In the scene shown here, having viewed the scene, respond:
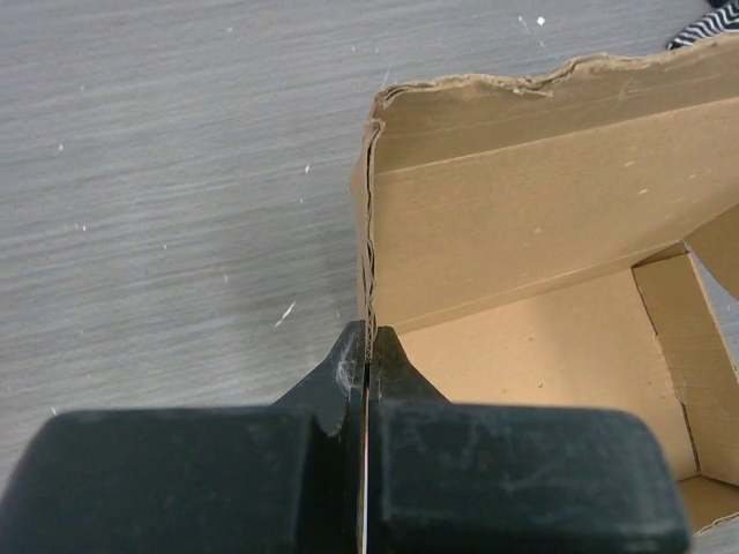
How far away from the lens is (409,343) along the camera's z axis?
0.35 meters

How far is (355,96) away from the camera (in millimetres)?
393

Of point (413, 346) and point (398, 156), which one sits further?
point (413, 346)

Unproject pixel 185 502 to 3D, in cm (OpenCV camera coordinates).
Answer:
(-1.3, 1.5, 3.1)

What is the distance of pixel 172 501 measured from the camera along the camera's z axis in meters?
0.03

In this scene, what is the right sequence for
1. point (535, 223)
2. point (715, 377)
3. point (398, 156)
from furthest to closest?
point (715, 377), point (535, 223), point (398, 156)

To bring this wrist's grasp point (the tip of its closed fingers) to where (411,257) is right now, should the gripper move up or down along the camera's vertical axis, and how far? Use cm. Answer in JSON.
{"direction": "up", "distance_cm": 2.7}

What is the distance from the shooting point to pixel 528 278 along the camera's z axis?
0.30 m

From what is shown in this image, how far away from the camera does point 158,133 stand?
37.5 cm

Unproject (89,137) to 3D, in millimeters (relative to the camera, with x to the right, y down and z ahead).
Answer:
(-232, -117, 371)

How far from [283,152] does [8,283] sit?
0.781 feet

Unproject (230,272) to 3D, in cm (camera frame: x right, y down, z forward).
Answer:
(-11.2, -0.5, 36.3)

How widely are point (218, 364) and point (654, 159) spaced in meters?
0.31

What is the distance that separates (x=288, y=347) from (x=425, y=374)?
0.11 metres

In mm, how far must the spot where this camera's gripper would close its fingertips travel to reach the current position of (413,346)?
211

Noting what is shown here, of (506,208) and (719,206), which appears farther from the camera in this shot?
(719,206)

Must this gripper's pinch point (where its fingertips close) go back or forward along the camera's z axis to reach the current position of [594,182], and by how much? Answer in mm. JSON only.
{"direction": "forward", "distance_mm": 36}

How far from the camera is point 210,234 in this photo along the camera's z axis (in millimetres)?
366

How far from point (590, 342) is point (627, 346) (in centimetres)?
3.2

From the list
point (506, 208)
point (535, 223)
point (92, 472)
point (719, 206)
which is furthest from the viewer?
point (719, 206)

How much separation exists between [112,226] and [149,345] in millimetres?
101

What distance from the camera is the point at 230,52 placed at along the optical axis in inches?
15.37

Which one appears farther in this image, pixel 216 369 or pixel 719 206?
pixel 216 369

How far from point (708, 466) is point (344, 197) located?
361 mm

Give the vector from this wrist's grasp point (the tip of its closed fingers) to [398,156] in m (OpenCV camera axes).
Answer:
(0.010, -0.052, -0.021)

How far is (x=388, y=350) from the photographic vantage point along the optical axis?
11.8cm

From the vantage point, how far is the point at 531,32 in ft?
1.36
